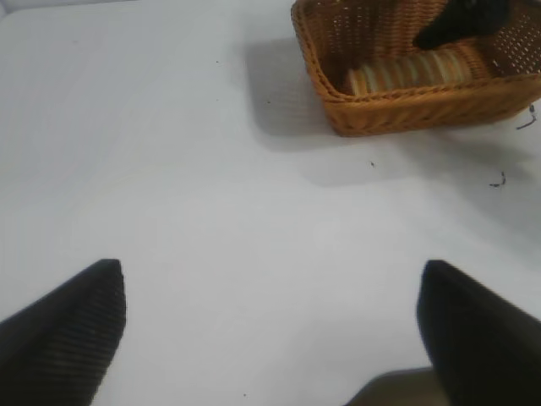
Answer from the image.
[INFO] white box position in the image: not in view
